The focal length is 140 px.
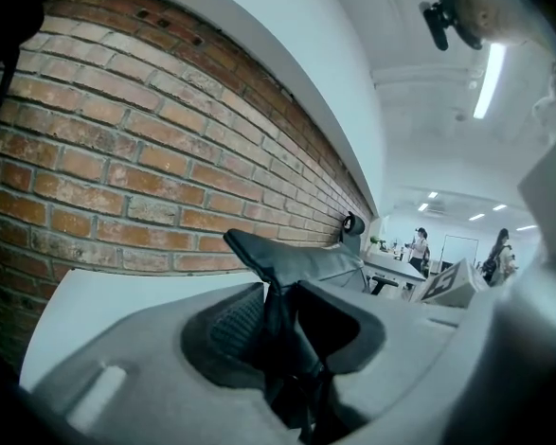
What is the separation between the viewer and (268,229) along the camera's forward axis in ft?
1.75

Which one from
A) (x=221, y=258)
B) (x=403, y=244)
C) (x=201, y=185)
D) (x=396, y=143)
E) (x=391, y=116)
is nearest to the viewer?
(x=201, y=185)

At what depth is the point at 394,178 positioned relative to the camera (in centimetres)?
220.6

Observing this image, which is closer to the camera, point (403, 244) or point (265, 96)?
point (265, 96)

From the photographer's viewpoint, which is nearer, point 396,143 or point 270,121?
point 270,121

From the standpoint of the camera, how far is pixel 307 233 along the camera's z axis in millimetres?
746

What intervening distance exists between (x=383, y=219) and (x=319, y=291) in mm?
3030

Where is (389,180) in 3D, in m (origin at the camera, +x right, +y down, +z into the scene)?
(2.186, -0.809, 2.290)

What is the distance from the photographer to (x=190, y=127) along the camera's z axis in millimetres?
274

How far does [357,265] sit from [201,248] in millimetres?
373

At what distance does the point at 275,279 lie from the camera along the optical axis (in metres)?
0.10

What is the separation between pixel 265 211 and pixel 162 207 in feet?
1.05

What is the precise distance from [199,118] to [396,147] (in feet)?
10.37

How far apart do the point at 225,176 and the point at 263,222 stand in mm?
208

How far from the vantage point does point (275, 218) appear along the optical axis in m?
0.55

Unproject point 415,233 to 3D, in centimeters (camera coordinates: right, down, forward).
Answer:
(355.5, 32.7, 283.8)

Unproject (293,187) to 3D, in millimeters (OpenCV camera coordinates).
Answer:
(64, -146, 588)

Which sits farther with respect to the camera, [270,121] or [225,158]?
[270,121]

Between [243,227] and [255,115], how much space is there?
0.36m

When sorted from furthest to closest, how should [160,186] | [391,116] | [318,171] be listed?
[391,116] → [318,171] → [160,186]

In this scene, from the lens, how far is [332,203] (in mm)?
913

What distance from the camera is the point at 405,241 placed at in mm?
2969

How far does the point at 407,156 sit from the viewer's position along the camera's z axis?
188.5cm
